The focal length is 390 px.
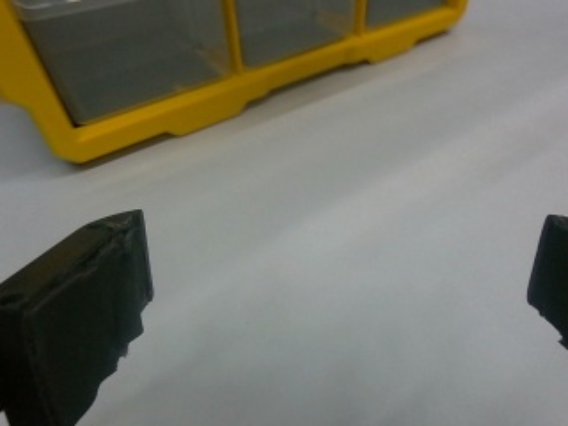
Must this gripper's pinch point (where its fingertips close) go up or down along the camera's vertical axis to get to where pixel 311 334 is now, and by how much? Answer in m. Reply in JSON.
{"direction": "down", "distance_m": 0.048}

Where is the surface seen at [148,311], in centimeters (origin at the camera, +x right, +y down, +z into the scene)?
(-6.4, 4.7, 18.6)

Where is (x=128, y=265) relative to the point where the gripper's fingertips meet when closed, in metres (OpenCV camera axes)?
(-0.046, 0.003, -0.035)

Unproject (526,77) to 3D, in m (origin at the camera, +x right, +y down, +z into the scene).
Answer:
(0.212, -0.119, 0.325)

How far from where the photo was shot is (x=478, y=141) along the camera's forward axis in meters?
0.265

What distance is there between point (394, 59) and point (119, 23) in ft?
0.798

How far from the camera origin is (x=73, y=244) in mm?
73

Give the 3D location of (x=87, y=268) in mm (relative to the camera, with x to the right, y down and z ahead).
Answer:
(-34, 10, 68)

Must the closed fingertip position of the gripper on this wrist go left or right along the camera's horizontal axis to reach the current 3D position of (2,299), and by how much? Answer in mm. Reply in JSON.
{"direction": "left", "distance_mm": 56}

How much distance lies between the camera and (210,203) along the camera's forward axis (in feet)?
0.780

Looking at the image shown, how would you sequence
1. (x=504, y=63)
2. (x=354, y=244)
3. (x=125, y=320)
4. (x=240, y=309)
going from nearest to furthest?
1. (x=125, y=320)
2. (x=240, y=309)
3. (x=354, y=244)
4. (x=504, y=63)

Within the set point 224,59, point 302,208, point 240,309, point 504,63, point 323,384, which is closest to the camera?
point 323,384

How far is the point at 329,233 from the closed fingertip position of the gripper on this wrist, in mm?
103

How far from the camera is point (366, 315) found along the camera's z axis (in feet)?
0.586

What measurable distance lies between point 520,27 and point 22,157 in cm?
48.2

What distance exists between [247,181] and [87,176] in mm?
108

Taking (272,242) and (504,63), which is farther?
(504,63)

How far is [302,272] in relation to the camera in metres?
0.198

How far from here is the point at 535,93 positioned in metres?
0.306

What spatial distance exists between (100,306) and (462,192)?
21.7 centimetres

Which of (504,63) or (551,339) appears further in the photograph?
(504,63)

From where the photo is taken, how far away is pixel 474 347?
16.4 cm

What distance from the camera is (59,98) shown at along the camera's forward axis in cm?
23.1

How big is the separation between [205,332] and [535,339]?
0.148m

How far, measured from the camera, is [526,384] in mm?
152

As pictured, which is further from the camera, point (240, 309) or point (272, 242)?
point (272, 242)

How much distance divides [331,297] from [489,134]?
181 millimetres
